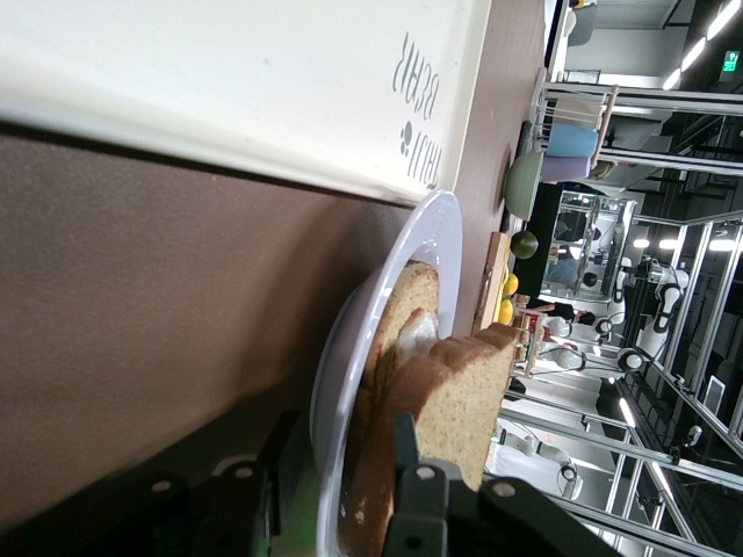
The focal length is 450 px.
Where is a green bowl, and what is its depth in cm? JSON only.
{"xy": [523, 179], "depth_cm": 84.4}
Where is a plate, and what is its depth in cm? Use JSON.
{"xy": [331, 393], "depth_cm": 17.3}
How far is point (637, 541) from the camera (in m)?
1.319
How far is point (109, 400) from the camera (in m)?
0.102
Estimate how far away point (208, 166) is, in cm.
11.6
